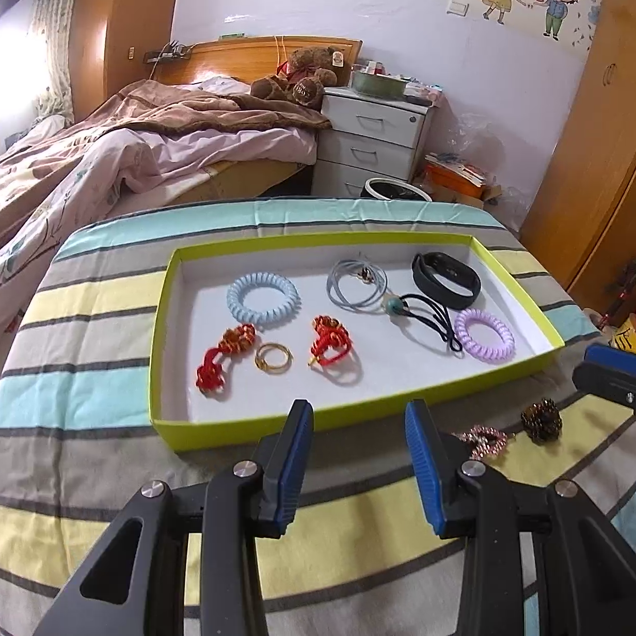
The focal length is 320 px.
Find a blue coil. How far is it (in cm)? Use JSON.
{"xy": [260, 317], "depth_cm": 21.0}
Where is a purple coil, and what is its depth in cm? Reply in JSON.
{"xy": [493, 355], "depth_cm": 22.8}
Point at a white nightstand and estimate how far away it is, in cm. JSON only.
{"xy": [378, 138], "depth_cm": 103.6}
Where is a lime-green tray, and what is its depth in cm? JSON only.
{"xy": [401, 362], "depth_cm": 21.6}
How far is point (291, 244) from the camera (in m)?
0.249
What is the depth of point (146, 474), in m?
0.128
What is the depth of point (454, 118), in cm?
122.7
